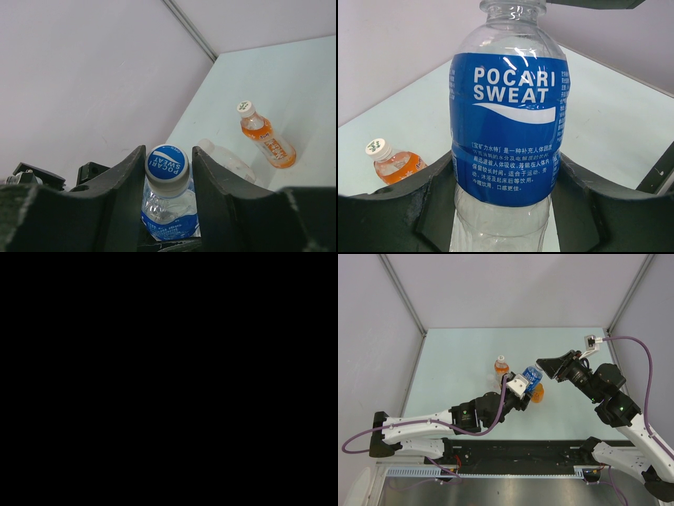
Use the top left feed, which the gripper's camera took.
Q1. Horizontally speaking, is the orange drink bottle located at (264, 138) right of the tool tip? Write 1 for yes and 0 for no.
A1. 1

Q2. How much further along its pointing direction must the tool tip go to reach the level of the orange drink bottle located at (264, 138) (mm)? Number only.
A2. 155

